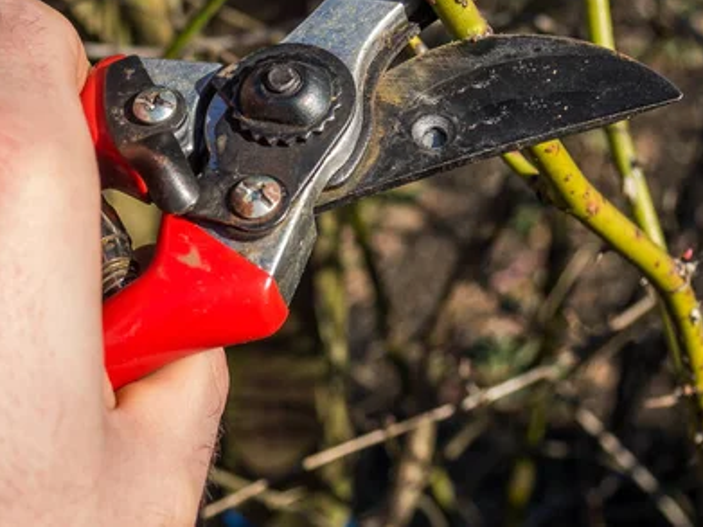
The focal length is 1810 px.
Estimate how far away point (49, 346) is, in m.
0.289
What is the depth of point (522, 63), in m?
0.350
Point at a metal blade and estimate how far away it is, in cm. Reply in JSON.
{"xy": [493, 105], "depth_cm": 34.6}
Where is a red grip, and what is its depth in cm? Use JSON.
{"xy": [187, 304], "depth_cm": 32.8}
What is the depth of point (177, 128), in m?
0.350
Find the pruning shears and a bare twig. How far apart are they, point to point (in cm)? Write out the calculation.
Pruning shears: pixel (331, 135), depth ≈ 34.7 cm
Bare twig: pixel (392, 432), depth ≈ 47.4 cm
Offset in the image plane ≈ 8.2 cm
Depth offset = 47.4 − 34.7 = 12.7 cm
Straight-line distance = √(offset in the image plane² + depth offset²) = √(8.2² + 12.7²) = 15.1 cm
